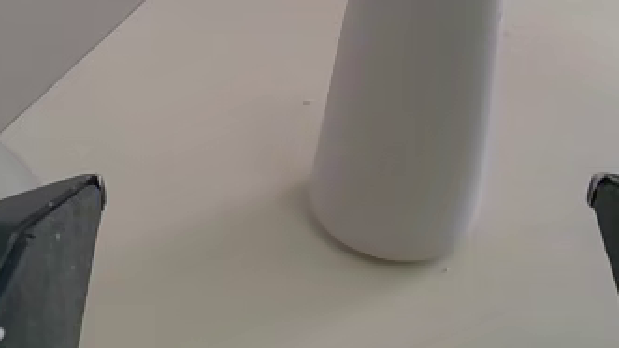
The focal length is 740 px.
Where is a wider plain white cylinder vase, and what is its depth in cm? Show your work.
Pixel: (401, 150)
Edge pixels: (332, 72), (490, 103)
Span in the image = √((490 − 332)² + (103 − 72)²) = 161 px
Actual span ≈ 6.7 cm
Distance = focal length × actual span / span in the image = 740 × 6.7 / 161 = 30.8 cm
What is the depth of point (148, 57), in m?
0.476
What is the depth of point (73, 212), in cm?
9.1
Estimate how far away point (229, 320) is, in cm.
30.5
